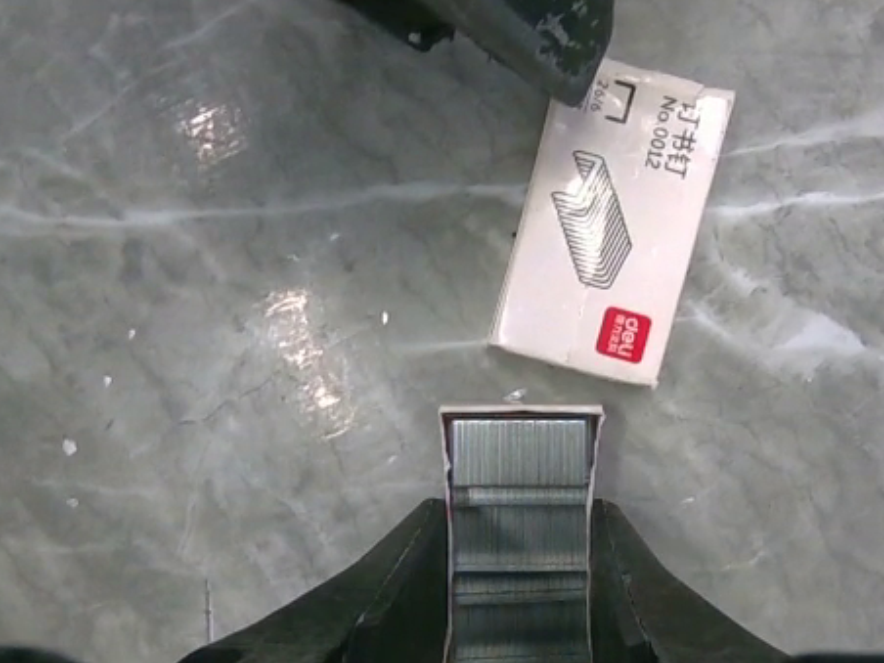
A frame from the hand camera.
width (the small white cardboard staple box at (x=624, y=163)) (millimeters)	30
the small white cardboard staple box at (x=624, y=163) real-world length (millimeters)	52
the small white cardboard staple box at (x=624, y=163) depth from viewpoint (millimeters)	133
